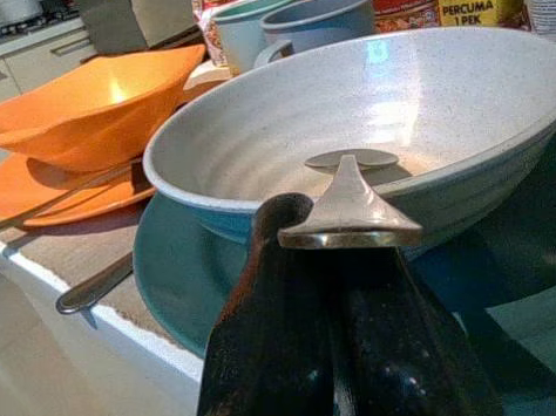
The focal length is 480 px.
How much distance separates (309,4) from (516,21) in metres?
0.171

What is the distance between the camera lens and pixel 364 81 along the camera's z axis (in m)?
0.233

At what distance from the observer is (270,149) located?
229 millimetres

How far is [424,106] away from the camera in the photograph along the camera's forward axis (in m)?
0.217

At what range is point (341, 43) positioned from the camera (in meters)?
0.235

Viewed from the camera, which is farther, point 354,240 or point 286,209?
point 286,209

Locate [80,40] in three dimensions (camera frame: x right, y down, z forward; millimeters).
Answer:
(-749, -636, 1772)

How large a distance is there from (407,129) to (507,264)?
84 millimetres

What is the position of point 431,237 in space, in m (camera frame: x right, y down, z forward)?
(0.042, 0.008, 0.132)

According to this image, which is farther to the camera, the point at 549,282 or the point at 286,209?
the point at 549,282

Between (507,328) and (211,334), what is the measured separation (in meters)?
0.097

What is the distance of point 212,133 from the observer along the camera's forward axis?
21.5cm

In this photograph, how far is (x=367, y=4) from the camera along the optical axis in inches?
11.53

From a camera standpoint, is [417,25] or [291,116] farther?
[417,25]

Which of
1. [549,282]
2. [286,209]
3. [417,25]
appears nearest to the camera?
[286,209]

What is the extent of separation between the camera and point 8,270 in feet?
0.978

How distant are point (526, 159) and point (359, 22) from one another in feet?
0.671

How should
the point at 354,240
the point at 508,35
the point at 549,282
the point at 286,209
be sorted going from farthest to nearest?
the point at 508,35
the point at 549,282
the point at 286,209
the point at 354,240

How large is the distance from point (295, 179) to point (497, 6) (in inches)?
10.17

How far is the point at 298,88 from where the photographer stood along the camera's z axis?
0.778 ft

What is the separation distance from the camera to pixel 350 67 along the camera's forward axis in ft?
0.770

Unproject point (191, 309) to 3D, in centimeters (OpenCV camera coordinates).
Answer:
(-2.9, 3.4, 16.0)

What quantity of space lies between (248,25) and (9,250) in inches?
9.50
